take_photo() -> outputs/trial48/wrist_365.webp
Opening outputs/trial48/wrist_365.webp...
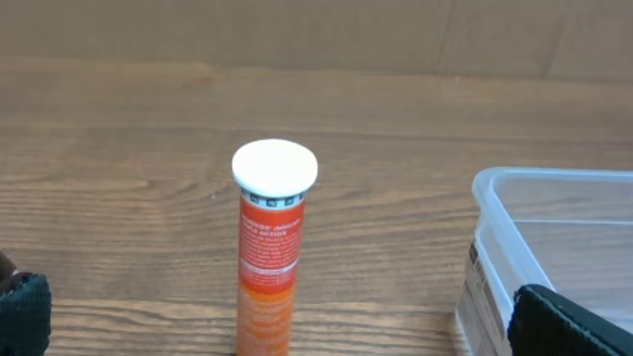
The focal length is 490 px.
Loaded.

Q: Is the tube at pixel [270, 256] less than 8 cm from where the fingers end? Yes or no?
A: no
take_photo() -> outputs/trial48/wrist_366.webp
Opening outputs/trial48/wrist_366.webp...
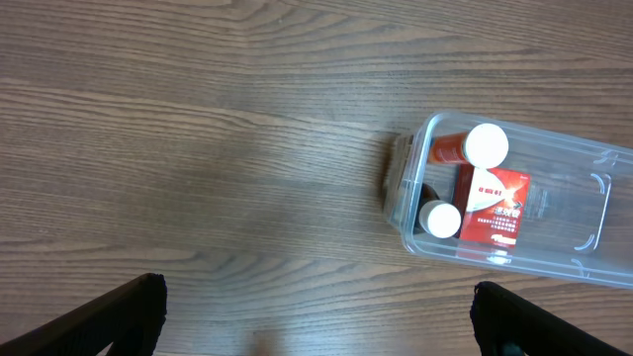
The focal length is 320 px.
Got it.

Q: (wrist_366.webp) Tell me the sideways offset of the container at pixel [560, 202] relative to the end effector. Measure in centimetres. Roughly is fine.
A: right 31 cm
